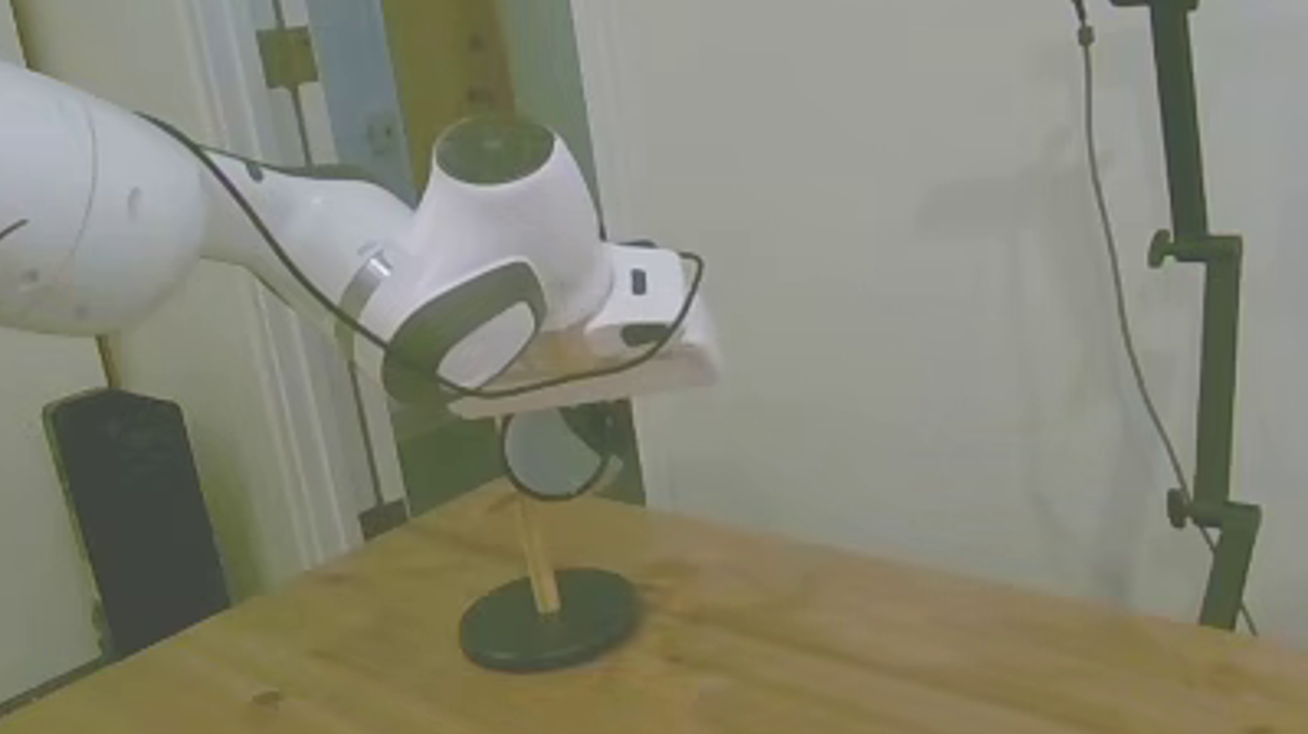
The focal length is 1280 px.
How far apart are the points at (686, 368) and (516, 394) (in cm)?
12.4
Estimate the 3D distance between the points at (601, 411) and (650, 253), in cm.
14.6
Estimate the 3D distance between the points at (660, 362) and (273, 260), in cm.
27.0
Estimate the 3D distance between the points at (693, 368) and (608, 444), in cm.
12.2
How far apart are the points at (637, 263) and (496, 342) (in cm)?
14.5
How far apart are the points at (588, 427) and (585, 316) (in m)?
0.171
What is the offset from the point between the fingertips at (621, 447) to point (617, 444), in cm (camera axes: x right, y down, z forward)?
-0.1, -0.5, -2.6
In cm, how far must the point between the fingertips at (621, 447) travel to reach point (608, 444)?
2.9
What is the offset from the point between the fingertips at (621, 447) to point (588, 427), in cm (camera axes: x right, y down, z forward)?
-2.2, -1.9, -4.7
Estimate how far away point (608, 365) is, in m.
0.899
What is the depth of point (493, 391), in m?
0.914
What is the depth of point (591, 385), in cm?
91.6
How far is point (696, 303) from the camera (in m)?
0.882
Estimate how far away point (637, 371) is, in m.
0.907
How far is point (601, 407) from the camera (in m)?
0.952
